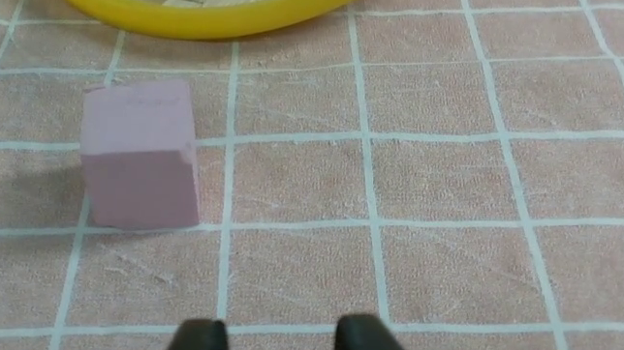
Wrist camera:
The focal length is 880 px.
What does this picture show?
It shows a close view of a small pinkish block on a surface with a pale grid pattern, with part of a yellow-rimmed object above it and dark gripper tips below.
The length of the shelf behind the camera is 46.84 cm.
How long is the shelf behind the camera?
The shelf behind the camera is 46.84 cm long.
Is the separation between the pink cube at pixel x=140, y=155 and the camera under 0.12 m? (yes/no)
No
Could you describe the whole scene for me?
A pinkish block sits on the left of a tan, textured surface crossed by a grid of pale lines. Part of a round yellow object shows at the top edge, and two dark, blurry gripper tips poke in at the bottom.
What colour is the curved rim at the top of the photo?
The curved rim is yellow.
